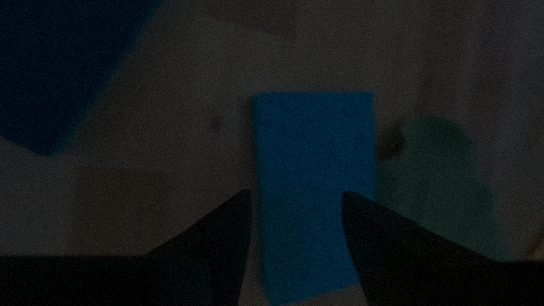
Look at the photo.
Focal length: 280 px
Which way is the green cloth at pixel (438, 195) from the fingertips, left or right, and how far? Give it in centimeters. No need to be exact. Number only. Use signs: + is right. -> 10
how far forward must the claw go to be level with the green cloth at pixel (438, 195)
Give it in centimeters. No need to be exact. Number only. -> 6
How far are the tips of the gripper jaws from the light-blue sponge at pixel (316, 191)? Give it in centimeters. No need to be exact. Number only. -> 3
